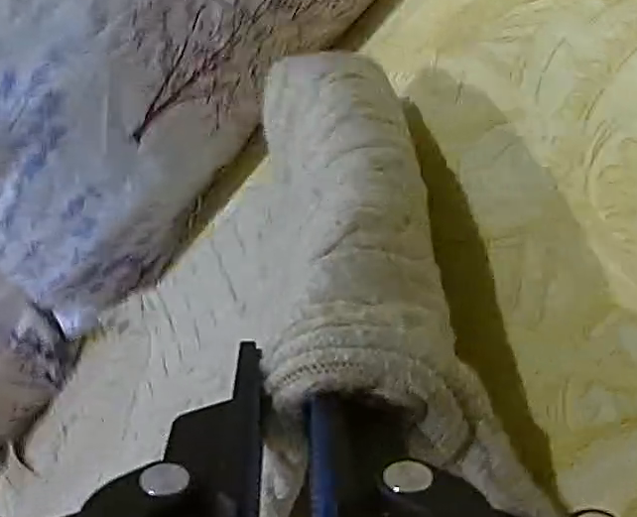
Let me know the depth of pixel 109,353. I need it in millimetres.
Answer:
334
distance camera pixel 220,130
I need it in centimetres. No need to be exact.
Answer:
27
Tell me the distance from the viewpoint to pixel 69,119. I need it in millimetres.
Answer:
251
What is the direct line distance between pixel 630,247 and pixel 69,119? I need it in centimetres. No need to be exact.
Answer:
23
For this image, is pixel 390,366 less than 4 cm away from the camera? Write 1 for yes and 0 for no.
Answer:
0
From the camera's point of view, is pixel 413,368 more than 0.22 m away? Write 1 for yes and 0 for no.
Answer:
0
